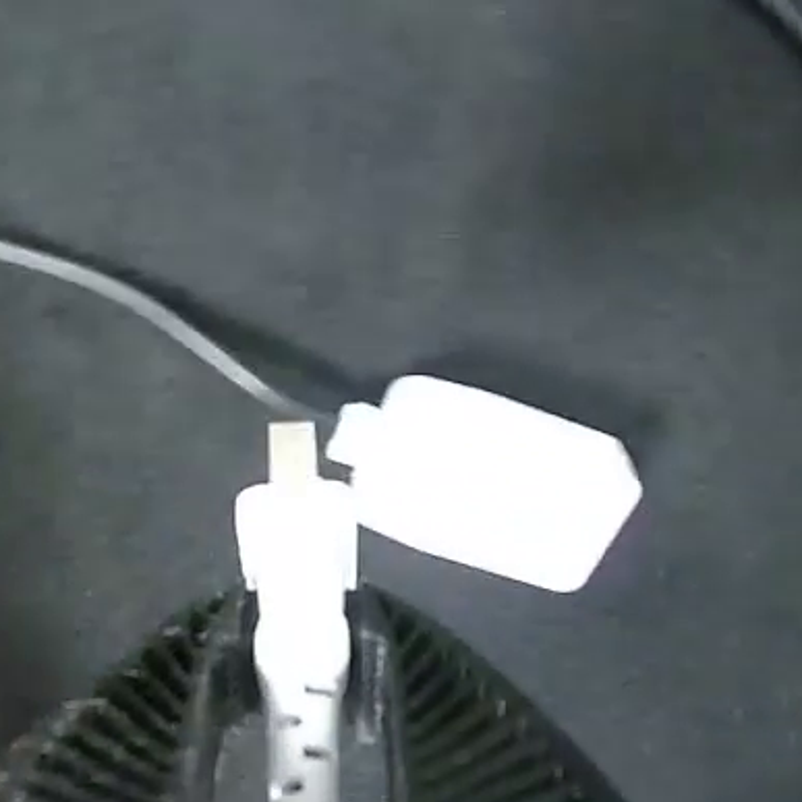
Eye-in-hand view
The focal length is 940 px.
The true width of the small white rounded outlet block is 34 mm.
The estimate for the length of the small white rounded outlet block is 59 mm.
The white two-prong plug sits 117 mm from the camera.
